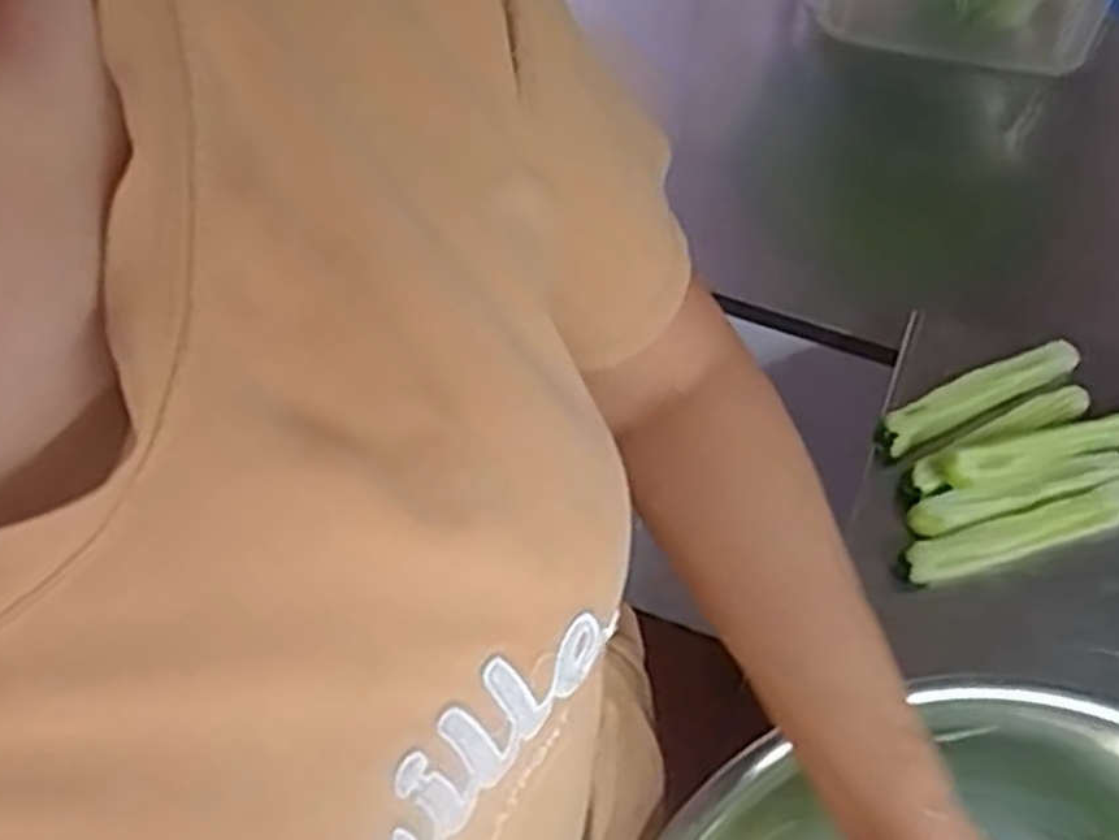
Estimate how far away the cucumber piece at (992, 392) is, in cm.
74.9
